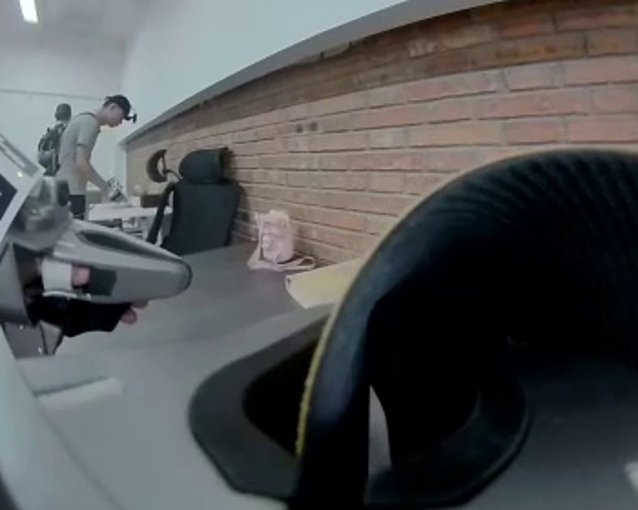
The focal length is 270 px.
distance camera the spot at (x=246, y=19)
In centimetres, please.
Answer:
The distance from the camera to the spot at (x=246, y=19) is 77.7 cm.
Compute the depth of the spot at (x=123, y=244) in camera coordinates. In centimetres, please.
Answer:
The distance between the lens and the spot at (x=123, y=244) is 23.1 cm.
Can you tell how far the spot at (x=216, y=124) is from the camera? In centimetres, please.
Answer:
The camera sees the spot at (x=216, y=124) at a depth of 133.3 cm.
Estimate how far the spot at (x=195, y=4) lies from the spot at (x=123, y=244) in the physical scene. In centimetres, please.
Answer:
Taking depth into account, the spot at (x=123, y=244) and the spot at (x=195, y=4) are 173.5 cm apart.
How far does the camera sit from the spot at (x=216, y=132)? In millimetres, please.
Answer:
The distance between the lens and the spot at (x=216, y=132) is 1338 mm.
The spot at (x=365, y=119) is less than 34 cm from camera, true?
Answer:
no
